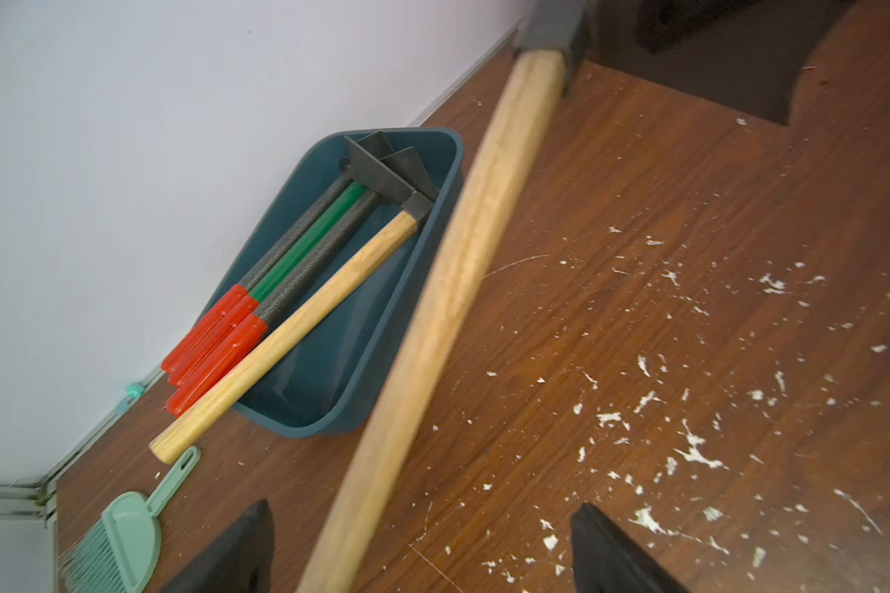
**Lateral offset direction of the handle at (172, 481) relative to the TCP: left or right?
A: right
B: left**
B

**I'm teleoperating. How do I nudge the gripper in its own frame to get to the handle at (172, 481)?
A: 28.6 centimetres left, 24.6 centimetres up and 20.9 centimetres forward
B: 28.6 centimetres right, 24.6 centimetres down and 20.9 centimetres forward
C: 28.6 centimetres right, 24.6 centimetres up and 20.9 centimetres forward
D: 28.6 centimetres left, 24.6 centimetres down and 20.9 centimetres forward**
D

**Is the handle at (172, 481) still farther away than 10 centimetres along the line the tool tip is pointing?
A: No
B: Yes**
B

